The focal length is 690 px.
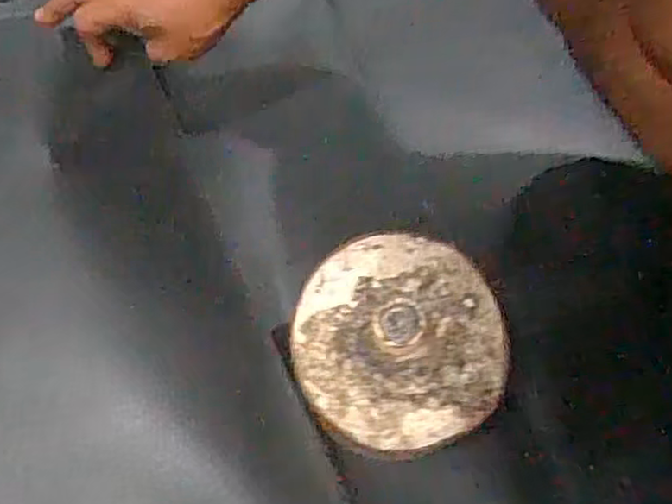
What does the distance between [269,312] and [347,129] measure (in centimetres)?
18.9

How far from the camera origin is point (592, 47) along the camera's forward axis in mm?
383

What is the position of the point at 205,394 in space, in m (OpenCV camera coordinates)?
(-0.122, 0.133, 0.644)

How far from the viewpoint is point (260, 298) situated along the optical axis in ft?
2.17

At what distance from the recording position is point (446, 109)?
2.097 feet

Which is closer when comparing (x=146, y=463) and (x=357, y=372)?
(x=357, y=372)

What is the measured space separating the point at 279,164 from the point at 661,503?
0.44 m

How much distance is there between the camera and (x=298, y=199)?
25.99 inches

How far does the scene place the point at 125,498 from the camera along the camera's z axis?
609 millimetres

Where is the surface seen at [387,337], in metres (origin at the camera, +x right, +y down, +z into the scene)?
(0.032, 0.052, 0.425)

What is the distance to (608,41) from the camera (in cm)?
37.2

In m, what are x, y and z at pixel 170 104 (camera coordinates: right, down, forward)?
(-0.152, -0.135, 0.635)

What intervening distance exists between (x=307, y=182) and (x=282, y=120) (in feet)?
0.20

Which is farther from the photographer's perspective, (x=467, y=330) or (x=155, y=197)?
(x=155, y=197)

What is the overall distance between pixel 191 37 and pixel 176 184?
0.16 m

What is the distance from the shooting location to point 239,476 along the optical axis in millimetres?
619

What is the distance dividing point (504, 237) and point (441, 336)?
22.3 centimetres

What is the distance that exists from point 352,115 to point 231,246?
6.66 inches

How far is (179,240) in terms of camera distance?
2.156ft

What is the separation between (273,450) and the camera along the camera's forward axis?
627 millimetres

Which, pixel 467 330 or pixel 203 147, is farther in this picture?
pixel 203 147
